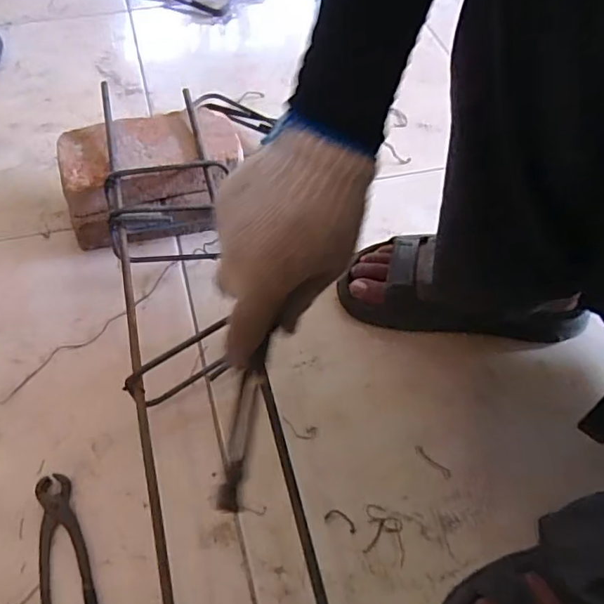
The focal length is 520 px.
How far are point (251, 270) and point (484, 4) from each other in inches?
8.79

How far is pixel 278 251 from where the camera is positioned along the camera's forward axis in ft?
1.088

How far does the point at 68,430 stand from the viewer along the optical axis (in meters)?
0.500

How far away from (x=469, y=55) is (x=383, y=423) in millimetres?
340

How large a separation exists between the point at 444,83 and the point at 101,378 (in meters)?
0.623

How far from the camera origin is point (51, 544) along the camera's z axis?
0.435 meters

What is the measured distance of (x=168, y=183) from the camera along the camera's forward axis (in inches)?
23.74

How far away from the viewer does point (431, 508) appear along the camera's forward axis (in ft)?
1.666

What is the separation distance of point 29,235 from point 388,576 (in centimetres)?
56.1

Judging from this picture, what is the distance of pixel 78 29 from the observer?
88.4 centimetres

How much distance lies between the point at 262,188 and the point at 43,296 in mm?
387

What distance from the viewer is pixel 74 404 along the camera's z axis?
1.691ft

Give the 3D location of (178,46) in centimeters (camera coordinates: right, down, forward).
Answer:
(-22.1, -44.2, 89.3)

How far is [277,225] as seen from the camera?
1.081 feet

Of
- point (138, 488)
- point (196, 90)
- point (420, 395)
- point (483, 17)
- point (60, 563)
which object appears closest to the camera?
point (483, 17)

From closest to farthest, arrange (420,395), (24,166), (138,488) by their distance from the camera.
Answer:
(138,488) → (420,395) → (24,166)

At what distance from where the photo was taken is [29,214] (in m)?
0.649

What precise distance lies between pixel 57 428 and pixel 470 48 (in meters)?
0.486

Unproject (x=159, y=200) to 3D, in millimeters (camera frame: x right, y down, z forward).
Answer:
(-177, -123, 618)

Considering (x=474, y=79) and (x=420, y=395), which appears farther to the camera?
(x=420, y=395)

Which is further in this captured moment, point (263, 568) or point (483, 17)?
point (263, 568)

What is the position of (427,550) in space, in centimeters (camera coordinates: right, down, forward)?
(10.8, 22.5, 48.8)

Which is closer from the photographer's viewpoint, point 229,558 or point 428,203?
point 229,558
